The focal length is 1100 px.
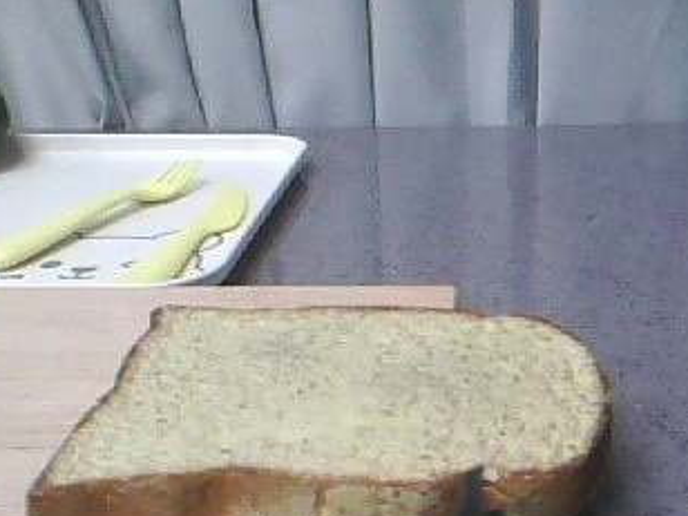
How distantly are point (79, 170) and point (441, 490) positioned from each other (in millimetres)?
467

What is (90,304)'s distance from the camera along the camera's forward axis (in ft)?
1.397

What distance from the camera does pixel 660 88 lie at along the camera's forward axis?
0.737 meters

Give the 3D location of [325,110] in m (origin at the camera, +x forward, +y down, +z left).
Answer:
(0.781, -0.103, 0.013)

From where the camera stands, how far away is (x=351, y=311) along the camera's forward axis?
0.361 m

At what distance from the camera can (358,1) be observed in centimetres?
75.0

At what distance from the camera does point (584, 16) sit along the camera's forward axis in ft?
2.372

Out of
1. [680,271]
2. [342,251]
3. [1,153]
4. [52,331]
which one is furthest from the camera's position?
[1,153]

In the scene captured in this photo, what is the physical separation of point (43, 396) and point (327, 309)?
0.306 ft

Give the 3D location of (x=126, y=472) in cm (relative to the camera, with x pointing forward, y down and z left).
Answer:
(27.0, 5.2, 5.3)

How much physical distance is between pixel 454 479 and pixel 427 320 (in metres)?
0.096

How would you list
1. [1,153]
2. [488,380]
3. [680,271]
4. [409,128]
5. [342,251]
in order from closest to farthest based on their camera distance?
[488,380], [680,271], [342,251], [1,153], [409,128]

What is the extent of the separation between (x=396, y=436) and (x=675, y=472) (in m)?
0.095

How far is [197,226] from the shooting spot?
0.552 meters

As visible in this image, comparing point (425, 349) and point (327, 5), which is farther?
point (327, 5)

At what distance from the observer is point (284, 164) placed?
2.161 feet

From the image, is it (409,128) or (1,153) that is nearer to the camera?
(1,153)

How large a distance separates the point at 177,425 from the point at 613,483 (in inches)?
4.96

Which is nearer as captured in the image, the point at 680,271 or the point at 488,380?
the point at 488,380

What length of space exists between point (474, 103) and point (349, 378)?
490mm

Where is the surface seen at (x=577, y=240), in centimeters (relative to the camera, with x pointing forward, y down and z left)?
(52.9, -0.9, -11.4)

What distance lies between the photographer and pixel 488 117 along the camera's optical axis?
769mm

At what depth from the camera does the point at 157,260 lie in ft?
1.643
